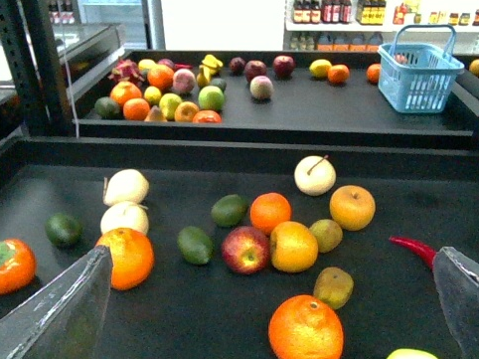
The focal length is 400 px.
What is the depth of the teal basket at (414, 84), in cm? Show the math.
True size ≈ 26.3 cm
Edges: (381, 69), (463, 69)
Apparent size = 463 - 381 = 82 px
Distance from the camera = focal length * true size / apparent size = 400 * 26.3 / 82 = 128.3 cm
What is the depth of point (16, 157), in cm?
94.5
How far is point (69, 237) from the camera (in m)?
0.706
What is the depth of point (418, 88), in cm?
125.1
